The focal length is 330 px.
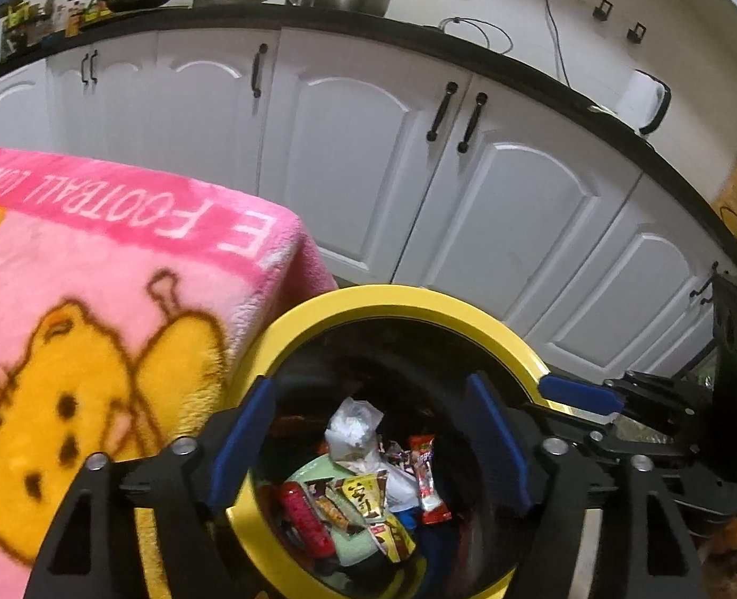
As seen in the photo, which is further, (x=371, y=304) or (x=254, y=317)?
(x=371, y=304)

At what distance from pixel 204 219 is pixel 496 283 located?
0.673 m

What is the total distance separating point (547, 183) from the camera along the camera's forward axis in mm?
543

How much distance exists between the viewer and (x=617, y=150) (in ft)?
1.439

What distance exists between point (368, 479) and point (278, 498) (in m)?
0.095

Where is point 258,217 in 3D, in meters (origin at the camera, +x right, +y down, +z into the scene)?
(-0.083, -0.061, 0.231)

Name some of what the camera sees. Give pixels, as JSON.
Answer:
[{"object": "crumpled clear plastic bag", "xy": [352, 426]}]

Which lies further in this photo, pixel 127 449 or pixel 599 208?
pixel 599 208

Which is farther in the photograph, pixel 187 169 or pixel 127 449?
pixel 187 169

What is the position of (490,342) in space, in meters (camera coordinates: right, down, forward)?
(0.110, 0.039, 0.279)

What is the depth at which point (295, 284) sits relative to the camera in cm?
26.7

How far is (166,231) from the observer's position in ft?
0.640

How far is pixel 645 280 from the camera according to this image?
57.7 centimetres

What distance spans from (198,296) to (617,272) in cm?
80.4

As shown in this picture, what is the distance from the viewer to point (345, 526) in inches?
11.43

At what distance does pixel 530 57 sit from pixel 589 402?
1103 mm

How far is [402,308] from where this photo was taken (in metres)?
0.278

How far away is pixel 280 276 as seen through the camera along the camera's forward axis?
0.742 ft
